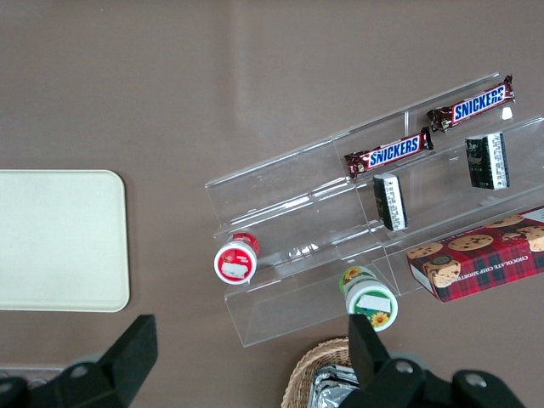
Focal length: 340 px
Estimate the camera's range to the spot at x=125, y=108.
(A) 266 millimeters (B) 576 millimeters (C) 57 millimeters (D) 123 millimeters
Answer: B
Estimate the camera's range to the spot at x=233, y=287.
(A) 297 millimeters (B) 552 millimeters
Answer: B
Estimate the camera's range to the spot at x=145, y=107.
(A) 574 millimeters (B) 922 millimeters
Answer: A
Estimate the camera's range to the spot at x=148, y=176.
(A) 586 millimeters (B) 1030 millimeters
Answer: A
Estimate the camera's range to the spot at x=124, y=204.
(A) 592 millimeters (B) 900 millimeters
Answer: A
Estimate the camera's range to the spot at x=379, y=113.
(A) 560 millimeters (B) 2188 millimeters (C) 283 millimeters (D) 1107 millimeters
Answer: A
